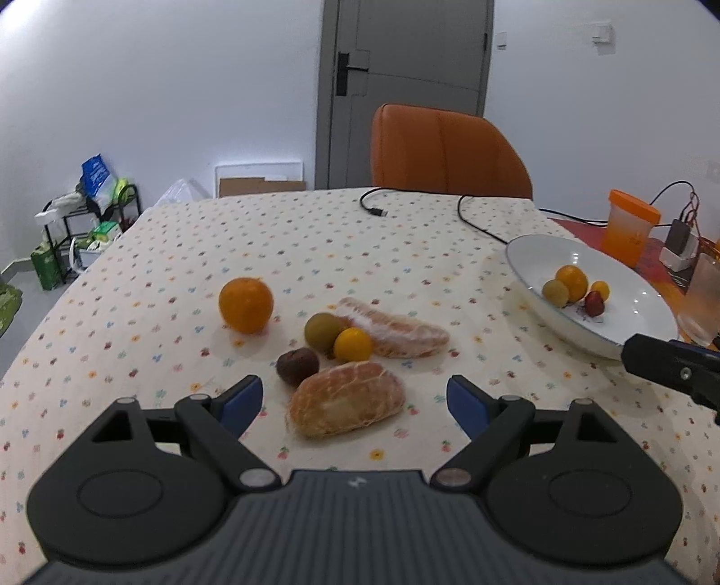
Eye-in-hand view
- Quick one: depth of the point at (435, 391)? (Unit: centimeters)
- 20.5cm.
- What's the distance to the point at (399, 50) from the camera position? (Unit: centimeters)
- 131.2cm.
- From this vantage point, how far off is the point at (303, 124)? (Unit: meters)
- 1.496m.
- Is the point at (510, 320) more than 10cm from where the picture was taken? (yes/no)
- Yes.
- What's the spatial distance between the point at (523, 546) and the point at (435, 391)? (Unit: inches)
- 6.6in.
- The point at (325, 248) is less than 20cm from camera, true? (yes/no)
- No.
